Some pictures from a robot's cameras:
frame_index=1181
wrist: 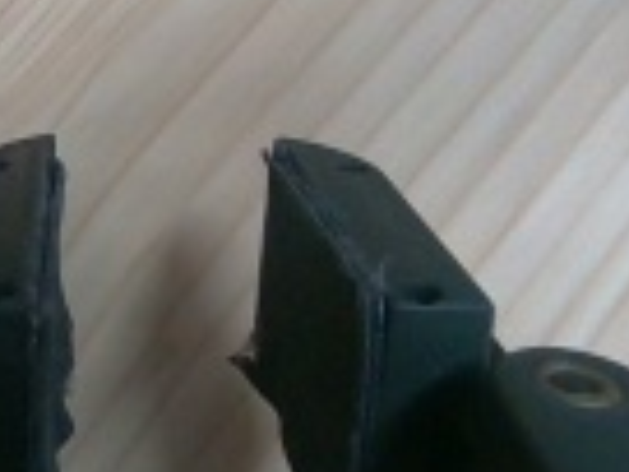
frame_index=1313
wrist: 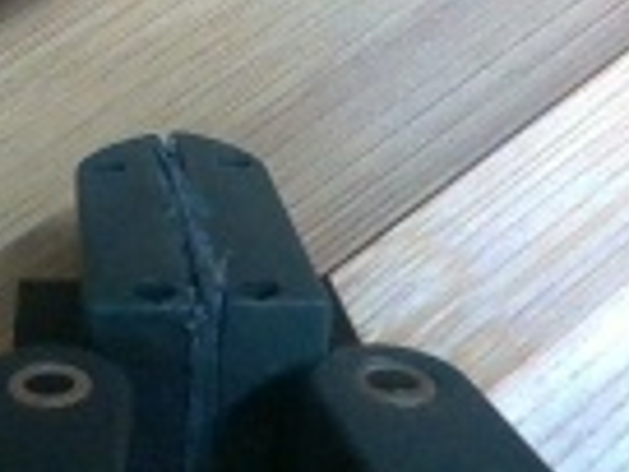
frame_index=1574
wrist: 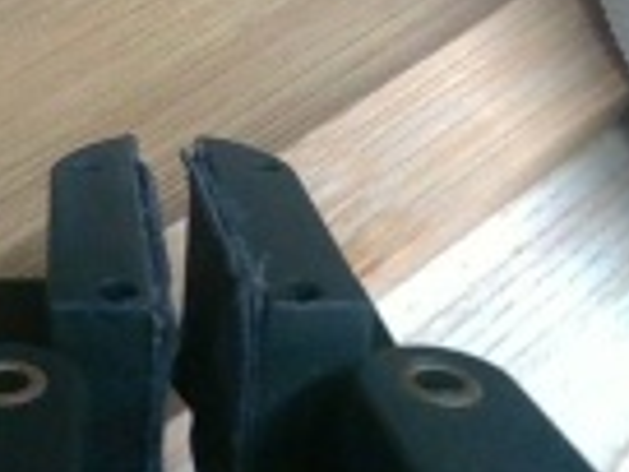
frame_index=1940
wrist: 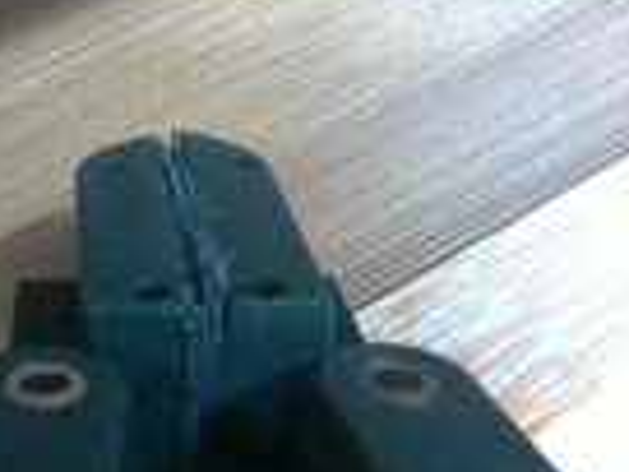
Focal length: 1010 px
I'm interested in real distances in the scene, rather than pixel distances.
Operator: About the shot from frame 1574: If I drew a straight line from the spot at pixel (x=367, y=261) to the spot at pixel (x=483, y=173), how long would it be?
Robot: 0.8 inches
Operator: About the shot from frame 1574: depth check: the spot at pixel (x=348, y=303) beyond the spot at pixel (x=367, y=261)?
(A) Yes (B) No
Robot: B
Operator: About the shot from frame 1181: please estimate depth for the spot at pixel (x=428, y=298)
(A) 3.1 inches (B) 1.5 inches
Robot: A
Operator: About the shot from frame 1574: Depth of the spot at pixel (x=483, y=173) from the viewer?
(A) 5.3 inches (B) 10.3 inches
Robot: A
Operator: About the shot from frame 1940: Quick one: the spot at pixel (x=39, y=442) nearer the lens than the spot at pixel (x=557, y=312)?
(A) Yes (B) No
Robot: A
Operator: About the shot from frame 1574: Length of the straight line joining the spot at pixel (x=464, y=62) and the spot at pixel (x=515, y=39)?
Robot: 0.3 inches
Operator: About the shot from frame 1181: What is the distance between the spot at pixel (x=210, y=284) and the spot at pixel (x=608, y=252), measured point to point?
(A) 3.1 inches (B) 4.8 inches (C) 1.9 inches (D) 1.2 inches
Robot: C
